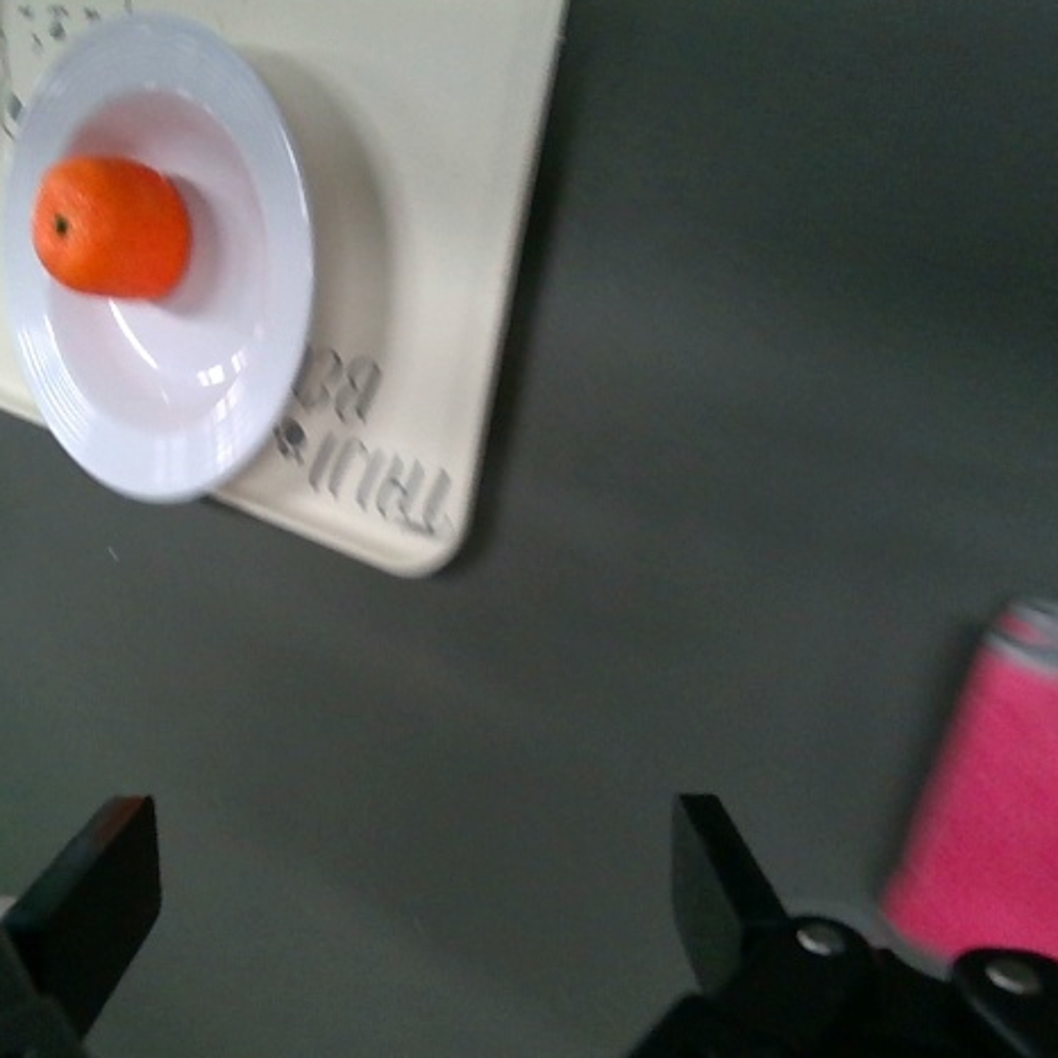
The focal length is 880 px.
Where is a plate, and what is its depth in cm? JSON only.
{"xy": [160, 393], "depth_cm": 46.4}
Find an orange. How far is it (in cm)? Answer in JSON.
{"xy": [110, 223], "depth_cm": 39.8}
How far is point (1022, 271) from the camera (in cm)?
26.4
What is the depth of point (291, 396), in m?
0.424
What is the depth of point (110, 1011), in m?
0.593
